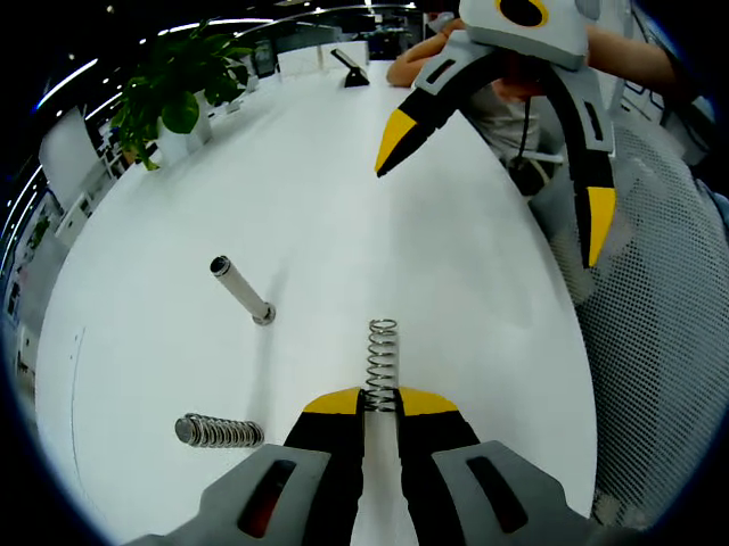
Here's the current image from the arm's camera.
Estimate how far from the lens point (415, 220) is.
19.9 centimetres

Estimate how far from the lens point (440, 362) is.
13.3 centimetres

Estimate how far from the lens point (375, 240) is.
18.7 centimetres

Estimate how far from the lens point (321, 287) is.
16.6 centimetres

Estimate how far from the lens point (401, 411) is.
8.5 centimetres

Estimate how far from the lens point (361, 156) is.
26.5 centimetres

